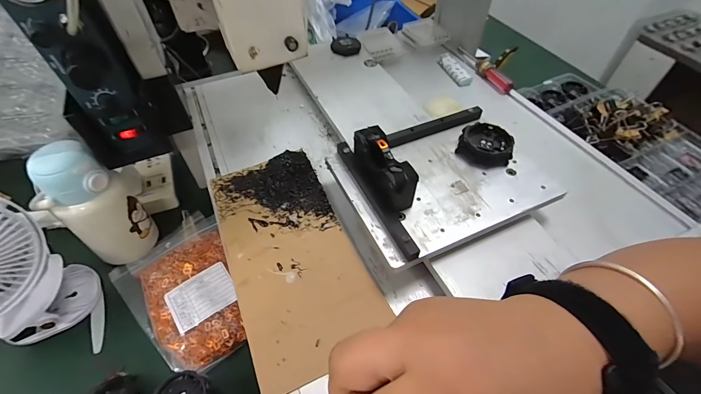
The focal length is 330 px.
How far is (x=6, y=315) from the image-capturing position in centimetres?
40.5

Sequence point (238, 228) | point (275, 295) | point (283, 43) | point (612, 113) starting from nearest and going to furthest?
1. point (283, 43)
2. point (275, 295)
3. point (238, 228)
4. point (612, 113)

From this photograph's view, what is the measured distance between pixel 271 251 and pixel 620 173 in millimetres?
393

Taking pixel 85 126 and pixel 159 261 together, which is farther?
pixel 159 261

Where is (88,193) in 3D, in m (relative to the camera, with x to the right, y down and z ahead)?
(-0.304, -0.004, 0.388)

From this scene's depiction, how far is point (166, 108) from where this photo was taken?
16.23 inches

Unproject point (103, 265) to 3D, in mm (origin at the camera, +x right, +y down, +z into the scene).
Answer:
(-354, 98, 480)

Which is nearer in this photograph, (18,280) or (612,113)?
(18,280)

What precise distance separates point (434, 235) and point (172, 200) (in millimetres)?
431

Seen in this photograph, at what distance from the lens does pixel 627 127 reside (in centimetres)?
50.2

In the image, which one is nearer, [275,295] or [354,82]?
[275,295]

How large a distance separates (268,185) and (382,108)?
6.95 inches

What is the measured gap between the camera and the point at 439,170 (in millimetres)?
346

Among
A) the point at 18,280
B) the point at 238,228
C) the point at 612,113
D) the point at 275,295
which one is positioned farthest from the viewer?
the point at 612,113

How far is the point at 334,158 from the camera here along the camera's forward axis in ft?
1.170

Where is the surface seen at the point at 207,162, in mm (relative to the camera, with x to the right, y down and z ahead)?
(-176, -42, 412)

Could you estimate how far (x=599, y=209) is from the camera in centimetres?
36.9

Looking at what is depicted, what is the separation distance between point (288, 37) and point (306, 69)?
258 mm

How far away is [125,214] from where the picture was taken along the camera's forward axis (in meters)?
0.436

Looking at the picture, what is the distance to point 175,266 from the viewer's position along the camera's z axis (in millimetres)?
448

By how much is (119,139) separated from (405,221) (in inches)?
13.91

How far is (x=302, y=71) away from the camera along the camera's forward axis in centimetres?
48.8

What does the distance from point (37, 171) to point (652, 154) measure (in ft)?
2.684
